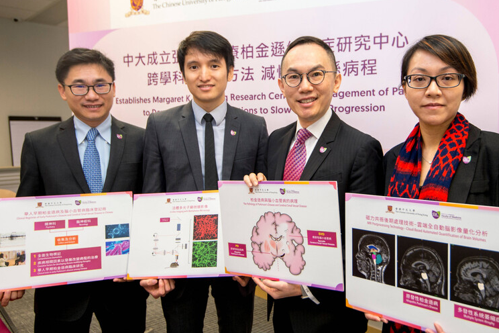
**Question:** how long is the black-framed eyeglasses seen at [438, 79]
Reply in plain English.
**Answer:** The overall length of the black-framed eyeglasses seen at [438, 79] works out to 144 millimetres.

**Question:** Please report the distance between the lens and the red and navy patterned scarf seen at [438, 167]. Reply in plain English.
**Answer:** The red and navy patterned scarf seen at [438, 167] has a depth from the camera of 971 millimetres.

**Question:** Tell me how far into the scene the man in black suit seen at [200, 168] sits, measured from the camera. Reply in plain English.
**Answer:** From where the picture was taken, the man in black suit seen at [200, 168] is about 1240 millimetres away.

